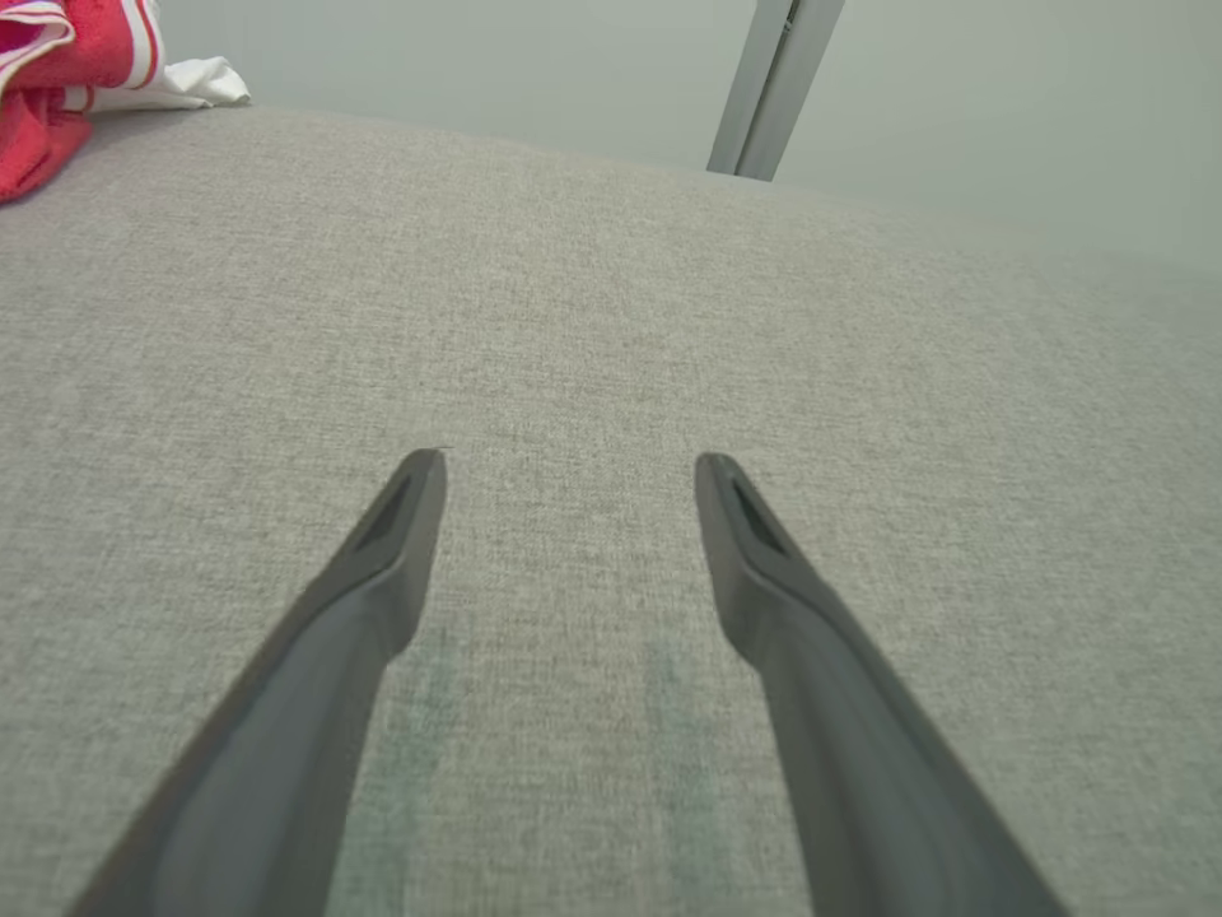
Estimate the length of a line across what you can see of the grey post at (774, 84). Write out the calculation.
Physical size: about 7.7 cm
Endpoints: (735, 73), (807, 95)
Apparent size = sqrt((807 - 735)^2 + (95 - 73)^2) = 75 px
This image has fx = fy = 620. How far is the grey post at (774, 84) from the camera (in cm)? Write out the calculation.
Distance from the camera = focal length * physical size / apparent size = 620 * 7.7 / 75 = 63.7 cm
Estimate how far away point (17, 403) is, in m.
0.158
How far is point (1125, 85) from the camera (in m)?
0.592
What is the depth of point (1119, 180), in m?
0.658
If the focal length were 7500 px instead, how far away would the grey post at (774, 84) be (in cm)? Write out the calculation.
Distance from the camera = focal length * physical size / apparent size = 7500 * 7.7 / 75 = 770.0 cm
